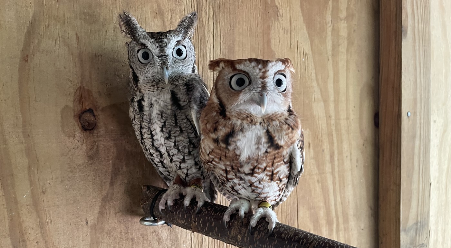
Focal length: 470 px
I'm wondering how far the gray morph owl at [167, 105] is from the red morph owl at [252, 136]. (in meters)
0.093 m.
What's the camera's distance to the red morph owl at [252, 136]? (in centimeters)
41.1 cm.
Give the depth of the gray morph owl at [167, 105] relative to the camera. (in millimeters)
450 mm.
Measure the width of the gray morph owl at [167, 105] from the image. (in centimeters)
7.6 cm.
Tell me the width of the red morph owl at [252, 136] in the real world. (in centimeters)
9.2 cm.
